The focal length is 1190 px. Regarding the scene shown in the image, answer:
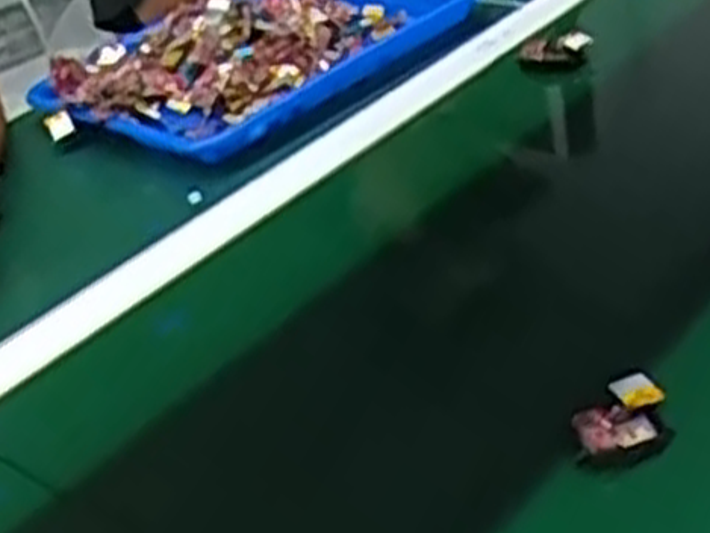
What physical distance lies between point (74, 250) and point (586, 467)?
0.420 m

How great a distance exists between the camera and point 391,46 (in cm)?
94.7

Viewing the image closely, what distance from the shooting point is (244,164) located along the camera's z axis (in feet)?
2.926

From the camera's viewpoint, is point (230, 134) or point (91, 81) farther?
point (91, 81)

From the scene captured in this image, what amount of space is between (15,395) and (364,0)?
0.544 m

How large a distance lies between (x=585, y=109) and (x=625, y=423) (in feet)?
6.831

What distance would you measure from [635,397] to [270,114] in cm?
41.4

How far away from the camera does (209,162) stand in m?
0.875

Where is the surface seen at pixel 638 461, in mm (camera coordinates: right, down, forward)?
(130, 90, 538)

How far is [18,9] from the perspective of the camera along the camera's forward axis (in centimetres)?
228.7

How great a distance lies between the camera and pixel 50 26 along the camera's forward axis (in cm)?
234.8

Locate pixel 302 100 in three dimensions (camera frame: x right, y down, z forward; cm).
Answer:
(-3.9, -12.3, 89.9)

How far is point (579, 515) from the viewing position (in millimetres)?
517

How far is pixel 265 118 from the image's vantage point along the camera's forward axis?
0.883 metres

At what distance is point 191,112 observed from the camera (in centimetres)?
93.8

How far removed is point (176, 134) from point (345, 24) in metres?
0.224

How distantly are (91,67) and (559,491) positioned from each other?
61.3cm

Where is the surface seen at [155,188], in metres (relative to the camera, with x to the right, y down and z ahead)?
(-0.139, -0.054, 0.855)

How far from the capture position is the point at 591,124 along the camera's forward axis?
2.734m

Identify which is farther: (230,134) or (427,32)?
(427,32)
